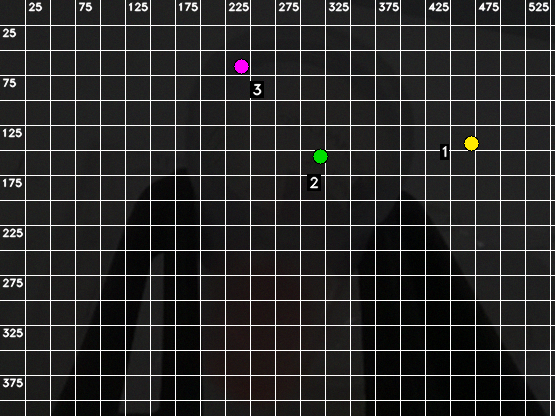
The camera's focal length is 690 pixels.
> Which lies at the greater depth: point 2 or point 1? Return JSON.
{"estimate": "point 1"}
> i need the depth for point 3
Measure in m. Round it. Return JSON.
{"estimate_m": 0.11}
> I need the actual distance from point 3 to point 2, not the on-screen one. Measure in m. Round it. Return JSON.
{"estimate_m": 0.02}
